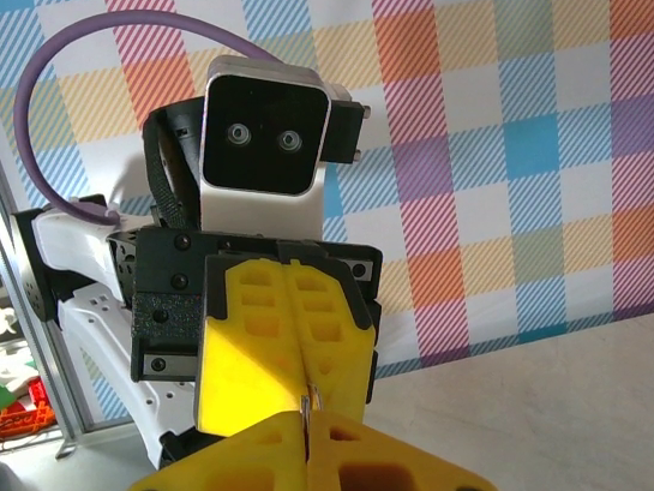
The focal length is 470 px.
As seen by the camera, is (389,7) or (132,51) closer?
(132,51)

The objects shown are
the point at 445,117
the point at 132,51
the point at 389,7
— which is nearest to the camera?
the point at 132,51

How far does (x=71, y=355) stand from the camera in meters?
0.69

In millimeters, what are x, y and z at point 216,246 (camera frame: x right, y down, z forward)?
(-42, 1, 175)

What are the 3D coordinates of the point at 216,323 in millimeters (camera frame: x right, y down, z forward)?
(-29, 21, 123)

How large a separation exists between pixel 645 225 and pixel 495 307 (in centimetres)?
28.5

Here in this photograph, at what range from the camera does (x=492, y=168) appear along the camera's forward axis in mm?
742

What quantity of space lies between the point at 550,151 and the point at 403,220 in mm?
252

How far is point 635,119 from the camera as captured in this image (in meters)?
0.77

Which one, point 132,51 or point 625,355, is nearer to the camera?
point 132,51

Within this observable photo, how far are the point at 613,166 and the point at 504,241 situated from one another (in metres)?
0.21

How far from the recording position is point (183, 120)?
230mm

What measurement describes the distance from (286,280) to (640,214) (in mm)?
842

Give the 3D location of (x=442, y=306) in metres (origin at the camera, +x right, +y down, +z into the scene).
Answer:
(0.187, 0.100, 0.777)

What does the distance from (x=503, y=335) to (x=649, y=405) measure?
0.26 m

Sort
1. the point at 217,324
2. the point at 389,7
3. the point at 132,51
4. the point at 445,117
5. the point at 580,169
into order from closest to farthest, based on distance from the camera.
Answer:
1. the point at 217,324
2. the point at 132,51
3. the point at 389,7
4. the point at 445,117
5. the point at 580,169

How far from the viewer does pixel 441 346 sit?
31.23 inches

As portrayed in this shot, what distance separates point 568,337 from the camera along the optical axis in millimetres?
746

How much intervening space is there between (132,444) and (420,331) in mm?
474

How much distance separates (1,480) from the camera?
2.006 feet

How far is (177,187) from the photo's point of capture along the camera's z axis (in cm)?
24.0

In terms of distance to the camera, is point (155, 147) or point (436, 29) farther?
point (436, 29)

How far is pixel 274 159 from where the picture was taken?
175 millimetres
